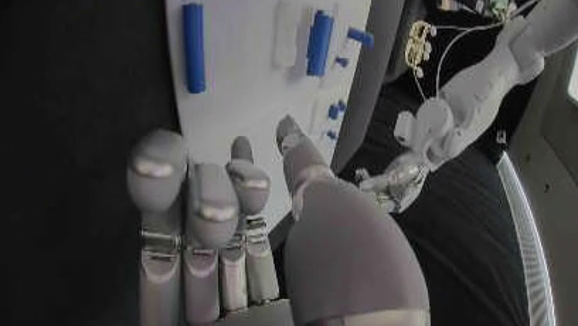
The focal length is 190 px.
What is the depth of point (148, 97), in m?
0.113
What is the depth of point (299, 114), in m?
0.265
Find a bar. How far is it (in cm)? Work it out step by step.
Location: (193, 47)
Opposite edges: (192, 3), (194, 92)
Span in pixels = √((194 − 192)² + (92 − 3)²) = 89 px
True span ≈ 5.0 cm
Depth = focal length × true span ÷ span in pixels = 190 × 5.0 ÷ 89 = 10.7 cm
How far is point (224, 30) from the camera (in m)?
0.128
